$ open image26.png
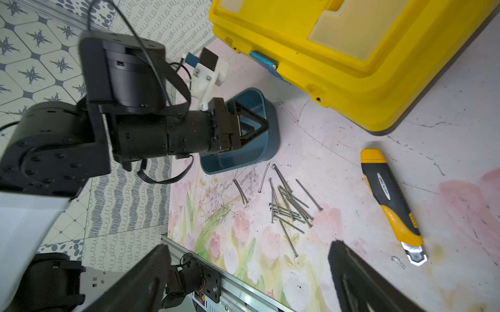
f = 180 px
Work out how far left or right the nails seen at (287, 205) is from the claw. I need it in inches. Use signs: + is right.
3.3

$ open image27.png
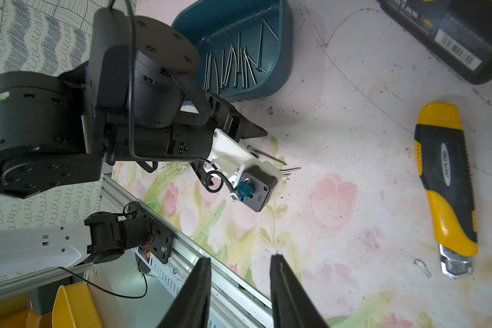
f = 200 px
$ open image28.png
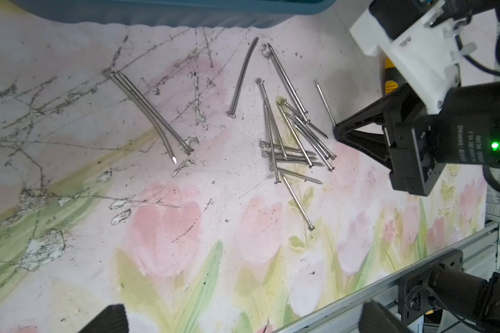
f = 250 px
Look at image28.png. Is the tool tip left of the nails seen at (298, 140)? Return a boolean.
True

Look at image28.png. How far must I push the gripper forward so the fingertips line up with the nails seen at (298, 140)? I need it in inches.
7.4

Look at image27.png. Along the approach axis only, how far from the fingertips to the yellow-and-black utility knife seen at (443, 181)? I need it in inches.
3.7

